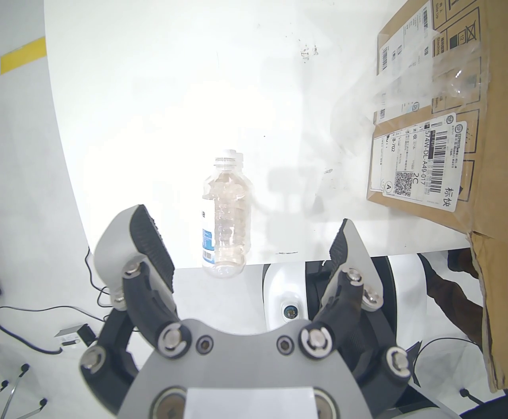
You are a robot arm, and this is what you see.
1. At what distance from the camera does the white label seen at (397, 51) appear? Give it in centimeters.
19.2 cm
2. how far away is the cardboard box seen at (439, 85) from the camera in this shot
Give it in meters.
0.148 m
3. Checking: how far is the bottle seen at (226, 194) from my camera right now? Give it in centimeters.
27.5 cm
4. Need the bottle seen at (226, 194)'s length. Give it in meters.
0.190 m
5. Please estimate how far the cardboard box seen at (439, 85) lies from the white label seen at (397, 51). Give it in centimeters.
8.1 cm
